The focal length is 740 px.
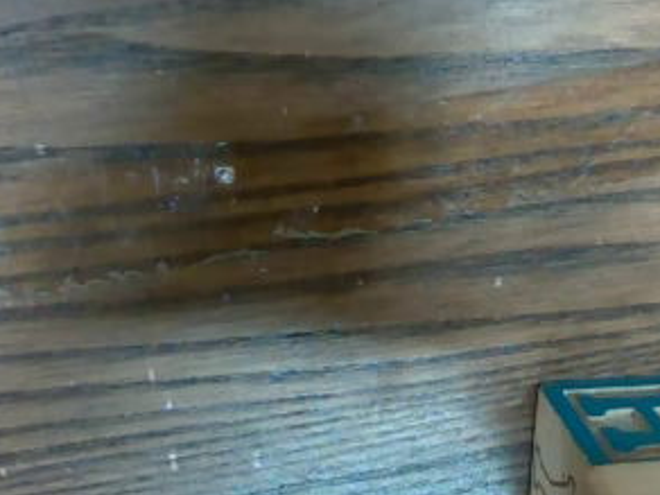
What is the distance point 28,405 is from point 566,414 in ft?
0.267

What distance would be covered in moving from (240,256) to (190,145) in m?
0.017

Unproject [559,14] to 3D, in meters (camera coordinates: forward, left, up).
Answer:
(0.105, -0.034, 0.034)

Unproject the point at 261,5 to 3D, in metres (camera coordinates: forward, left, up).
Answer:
(0.106, 0.009, 0.033)

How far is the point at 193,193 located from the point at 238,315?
0.019 meters

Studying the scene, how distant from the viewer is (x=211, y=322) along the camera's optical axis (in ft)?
0.385

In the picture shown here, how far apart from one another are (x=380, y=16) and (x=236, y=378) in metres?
0.059

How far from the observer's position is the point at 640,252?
0.375 ft

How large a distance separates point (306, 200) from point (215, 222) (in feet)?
0.044

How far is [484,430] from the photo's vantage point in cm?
12.2

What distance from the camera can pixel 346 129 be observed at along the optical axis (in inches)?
4.33

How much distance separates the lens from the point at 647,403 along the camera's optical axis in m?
0.110

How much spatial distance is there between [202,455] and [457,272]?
0.051 meters

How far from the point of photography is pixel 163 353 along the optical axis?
0.119 m

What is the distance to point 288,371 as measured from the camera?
0.119 metres

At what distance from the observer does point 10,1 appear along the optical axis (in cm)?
10.6

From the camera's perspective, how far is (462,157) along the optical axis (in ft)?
0.363

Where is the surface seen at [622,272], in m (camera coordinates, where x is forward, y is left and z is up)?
(0.115, -0.048, -0.004)
